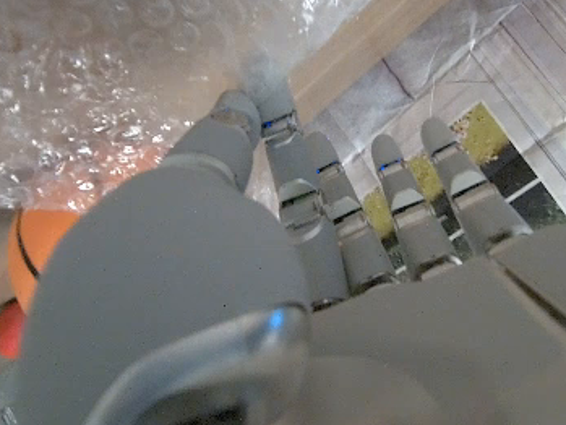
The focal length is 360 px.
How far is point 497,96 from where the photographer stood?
0.464m

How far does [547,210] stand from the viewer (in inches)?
17.58

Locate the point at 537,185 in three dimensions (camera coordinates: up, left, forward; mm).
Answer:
(33, -347, 447)

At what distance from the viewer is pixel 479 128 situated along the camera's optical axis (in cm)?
47.8

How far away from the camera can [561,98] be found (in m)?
0.426

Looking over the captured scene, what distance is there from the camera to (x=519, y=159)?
0.456 m

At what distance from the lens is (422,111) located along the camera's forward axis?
1.680ft

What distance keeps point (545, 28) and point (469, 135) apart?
0.524 feet

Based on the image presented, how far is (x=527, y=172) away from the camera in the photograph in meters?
0.451

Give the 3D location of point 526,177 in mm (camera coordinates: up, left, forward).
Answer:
(44, -336, 454)

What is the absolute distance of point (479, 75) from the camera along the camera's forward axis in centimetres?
47.4

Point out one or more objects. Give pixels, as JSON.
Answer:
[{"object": "wrap", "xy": [65, 42]}]
